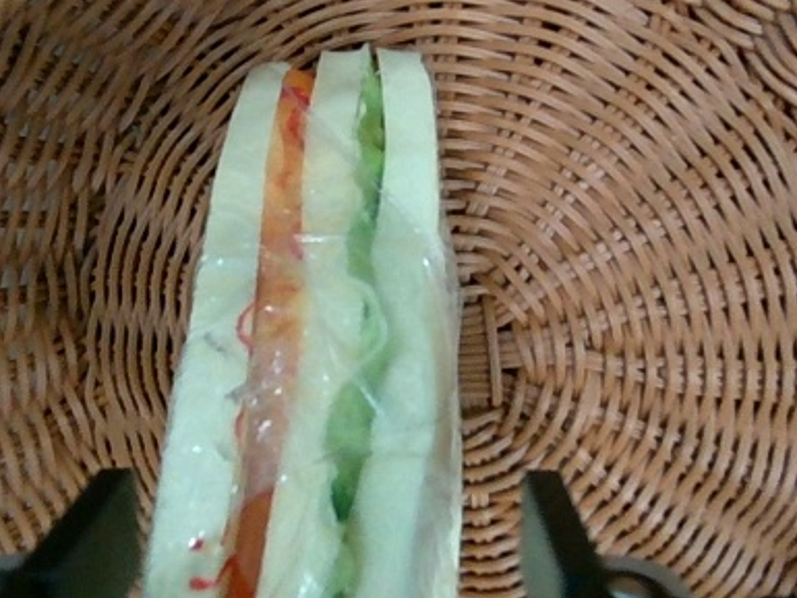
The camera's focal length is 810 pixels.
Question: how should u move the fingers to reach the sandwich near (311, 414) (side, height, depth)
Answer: The fingertips need to go 0.002 m to the left, 0.026 m up and 0.022 m back.

